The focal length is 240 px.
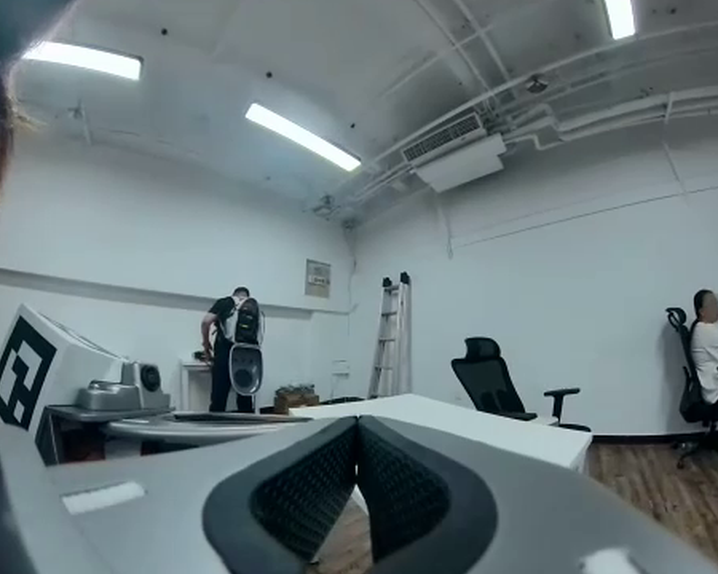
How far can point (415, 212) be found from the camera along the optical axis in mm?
3202

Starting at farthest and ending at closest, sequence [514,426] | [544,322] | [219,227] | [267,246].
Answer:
1. [267,246]
2. [219,227]
3. [544,322]
4. [514,426]

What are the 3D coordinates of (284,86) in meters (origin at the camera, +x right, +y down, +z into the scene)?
(-0.712, -1.940, 1.917)

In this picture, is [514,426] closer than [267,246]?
Yes

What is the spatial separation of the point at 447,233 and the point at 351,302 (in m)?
1.805

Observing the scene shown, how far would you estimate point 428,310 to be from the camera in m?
2.820

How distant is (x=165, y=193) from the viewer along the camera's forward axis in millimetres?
2278

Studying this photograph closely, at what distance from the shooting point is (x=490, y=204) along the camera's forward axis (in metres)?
2.446

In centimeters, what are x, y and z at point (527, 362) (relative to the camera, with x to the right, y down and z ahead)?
(158.2, 69.7, 192.6)

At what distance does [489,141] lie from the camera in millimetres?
1888

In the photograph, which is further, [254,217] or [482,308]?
[254,217]

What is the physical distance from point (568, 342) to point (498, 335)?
2.182 feet

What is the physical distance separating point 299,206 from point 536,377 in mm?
3653

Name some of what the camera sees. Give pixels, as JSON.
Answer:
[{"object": "white table", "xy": [479, 436]}]

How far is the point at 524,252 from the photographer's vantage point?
212.0 cm

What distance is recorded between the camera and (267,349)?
2867 mm

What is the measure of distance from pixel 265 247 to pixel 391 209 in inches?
74.40

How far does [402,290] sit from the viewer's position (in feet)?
9.766
